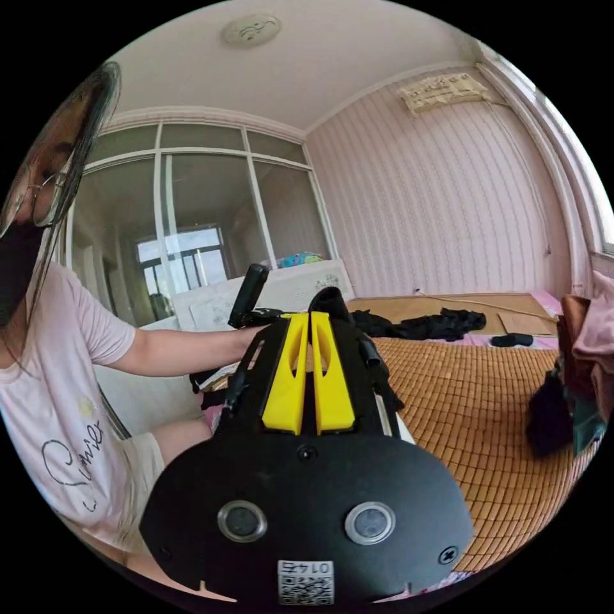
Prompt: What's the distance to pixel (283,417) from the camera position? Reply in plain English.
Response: Pixel (283,417) is at a depth of 0.2 feet.

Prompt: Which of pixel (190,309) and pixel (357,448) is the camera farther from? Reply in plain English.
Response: Of pixel (190,309) and pixel (357,448), the more remote from the camera is pixel (190,309).

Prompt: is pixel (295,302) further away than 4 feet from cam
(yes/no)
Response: Yes

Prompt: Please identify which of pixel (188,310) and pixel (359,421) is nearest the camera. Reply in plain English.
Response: Of pixel (188,310) and pixel (359,421), the lower depth value goes to pixel (359,421).

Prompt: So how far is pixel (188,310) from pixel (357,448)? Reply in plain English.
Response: Between pixel (188,310) and pixel (357,448), the distance is 4.9 feet.

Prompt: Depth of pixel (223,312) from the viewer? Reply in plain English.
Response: The camera sees pixel (223,312) at a depth of 4.5 feet.

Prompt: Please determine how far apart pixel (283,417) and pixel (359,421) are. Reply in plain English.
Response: Measured in 3D, the distance from pixel (283,417) to pixel (359,421) is 0.1 feet.

